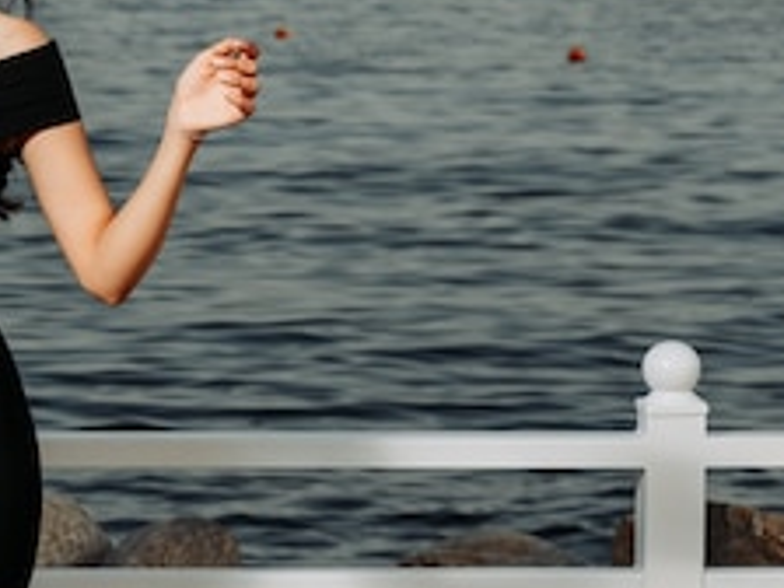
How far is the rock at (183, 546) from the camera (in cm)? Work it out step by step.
Opposite edges: (112, 554), (240, 551)
Real span ≈ 40.1 cm
Apparent span = sqrt((240 - 112)^2 + (554 - 551)^2) = 128 px
Focal length ≈ 3630 px
Distance = focal length * real span / apparent span = 3630 * 40.1 / 128 = 1137.2 cm
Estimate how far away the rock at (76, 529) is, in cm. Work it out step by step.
Opposite edges: (57, 491), (57, 569)
Real span ≈ 24.4 cm
Apparent span = 569 - 491 = 78 px
Distance = focal length * real span / apparent span = 3630 * 24.4 / 78 = 1135.5 cm
